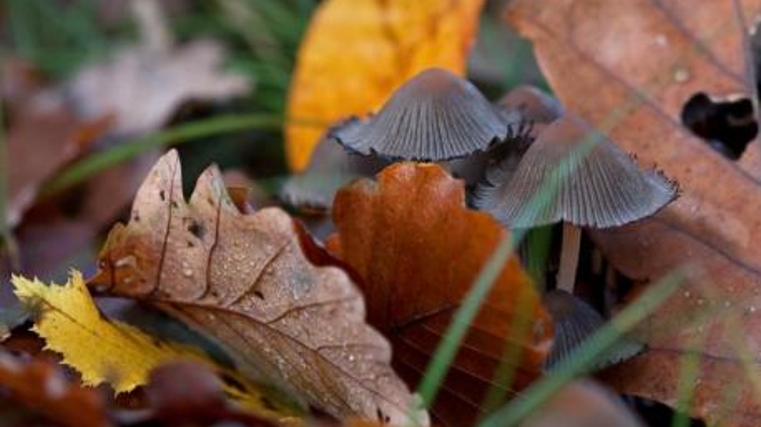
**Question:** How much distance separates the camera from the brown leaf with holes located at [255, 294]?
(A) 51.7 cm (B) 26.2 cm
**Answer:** B

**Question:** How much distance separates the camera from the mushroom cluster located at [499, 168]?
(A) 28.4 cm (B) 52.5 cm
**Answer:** A

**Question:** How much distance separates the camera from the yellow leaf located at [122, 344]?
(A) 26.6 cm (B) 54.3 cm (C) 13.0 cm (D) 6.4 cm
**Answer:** A

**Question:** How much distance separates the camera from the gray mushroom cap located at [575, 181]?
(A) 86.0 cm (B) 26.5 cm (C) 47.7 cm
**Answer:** B

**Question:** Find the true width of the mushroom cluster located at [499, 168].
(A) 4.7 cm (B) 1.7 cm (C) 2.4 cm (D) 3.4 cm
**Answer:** A

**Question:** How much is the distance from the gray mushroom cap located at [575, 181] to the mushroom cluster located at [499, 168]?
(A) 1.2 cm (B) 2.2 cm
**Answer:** B

